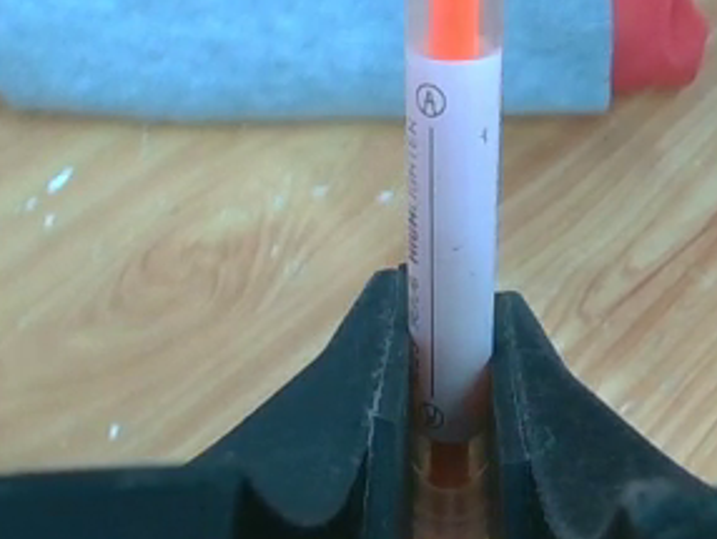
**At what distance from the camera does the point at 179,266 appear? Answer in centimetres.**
Approx. 30.3 cm

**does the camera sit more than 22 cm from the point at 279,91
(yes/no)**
Yes

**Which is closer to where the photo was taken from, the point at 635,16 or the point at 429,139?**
The point at 429,139

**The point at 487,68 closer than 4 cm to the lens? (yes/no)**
No

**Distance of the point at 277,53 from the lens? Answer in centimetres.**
Approx. 30.0 cm

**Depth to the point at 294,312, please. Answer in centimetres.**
Approx. 30.4 cm

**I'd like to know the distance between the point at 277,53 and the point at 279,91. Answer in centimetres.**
Approx. 1.2 cm

